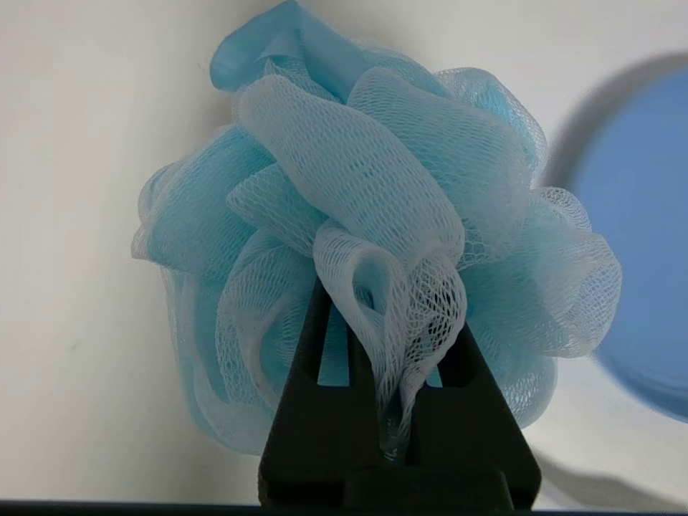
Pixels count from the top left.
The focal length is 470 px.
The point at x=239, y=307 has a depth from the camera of 12 cm.
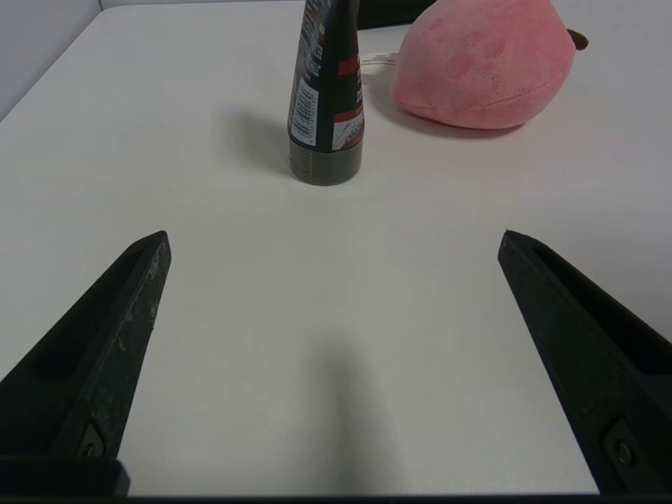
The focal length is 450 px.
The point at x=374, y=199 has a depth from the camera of 32 cm.
